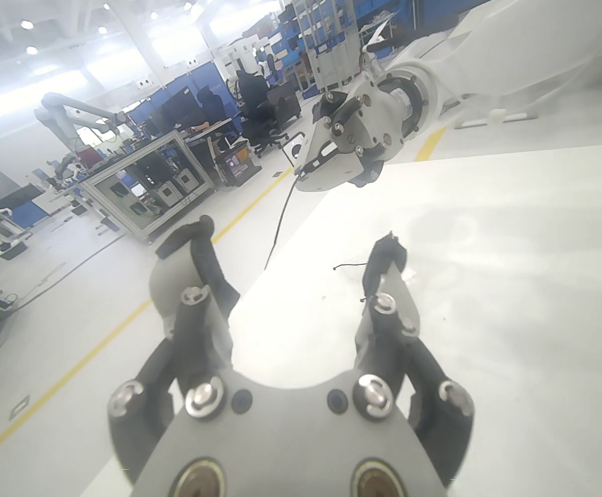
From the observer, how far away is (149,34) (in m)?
4.654

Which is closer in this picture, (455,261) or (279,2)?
(455,261)

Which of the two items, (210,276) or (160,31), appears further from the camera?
(160,31)

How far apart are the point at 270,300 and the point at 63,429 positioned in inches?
71.83

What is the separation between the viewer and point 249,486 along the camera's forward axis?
46 millimetres

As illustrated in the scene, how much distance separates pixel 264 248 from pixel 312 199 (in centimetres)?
68.8

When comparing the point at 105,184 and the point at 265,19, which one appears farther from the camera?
the point at 265,19

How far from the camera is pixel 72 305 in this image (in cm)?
239.9

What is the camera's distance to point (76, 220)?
522.1 centimetres

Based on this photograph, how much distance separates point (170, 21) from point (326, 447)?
750.4 centimetres

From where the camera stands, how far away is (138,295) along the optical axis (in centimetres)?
200.0

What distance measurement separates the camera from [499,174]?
1.538 ft

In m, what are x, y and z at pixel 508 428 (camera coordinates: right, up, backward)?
(0.204, -0.177, -0.230)

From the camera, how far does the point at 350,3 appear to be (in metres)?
4.121

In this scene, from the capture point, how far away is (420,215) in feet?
1.560

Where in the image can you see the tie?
[278, 220]

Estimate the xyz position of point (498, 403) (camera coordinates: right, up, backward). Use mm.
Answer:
(207, -162, -244)

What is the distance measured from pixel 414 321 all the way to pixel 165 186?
131.90 inches
